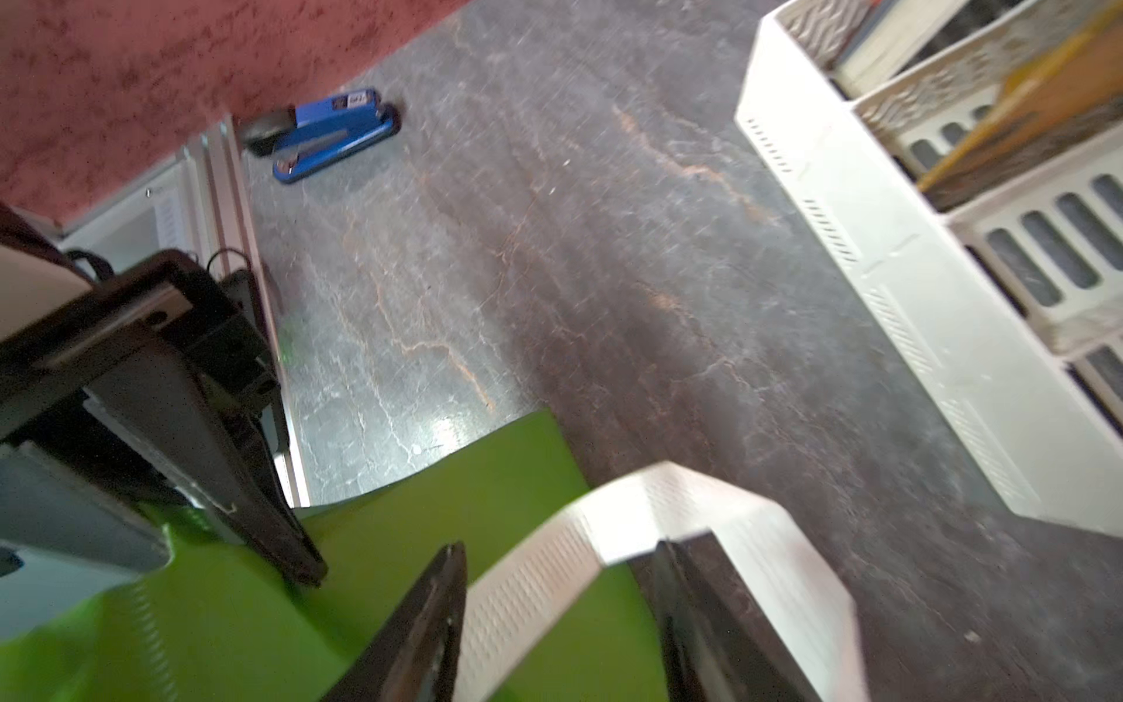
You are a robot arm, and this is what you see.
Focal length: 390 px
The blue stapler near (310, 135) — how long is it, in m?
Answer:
Roughly 0.142 meters.
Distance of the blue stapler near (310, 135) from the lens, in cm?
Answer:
The depth is 40.7 centimeters.
